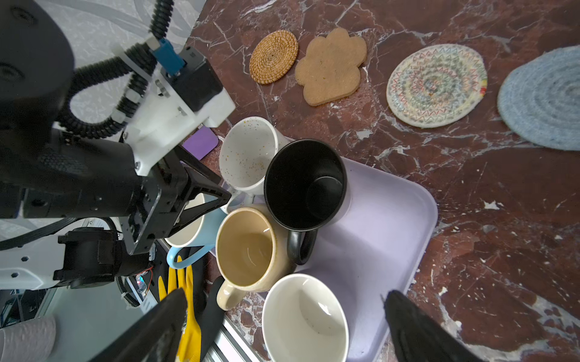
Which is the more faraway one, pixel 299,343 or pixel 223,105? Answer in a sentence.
Of pixel 299,343 and pixel 223,105, the one with the larger depth is pixel 299,343.
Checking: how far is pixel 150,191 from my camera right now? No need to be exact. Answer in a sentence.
The camera is separated from pixel 150,191 by 15 centimetres.
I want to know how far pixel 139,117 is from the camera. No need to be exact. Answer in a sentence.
The image puts pixel 139,117 at a depth of 15 centimetres.
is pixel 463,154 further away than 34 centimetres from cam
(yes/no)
No
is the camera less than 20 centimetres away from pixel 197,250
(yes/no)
No
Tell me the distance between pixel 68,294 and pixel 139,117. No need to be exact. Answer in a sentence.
The distance from pixel 68,294 to pixel 139,117 is 72 centimetres.
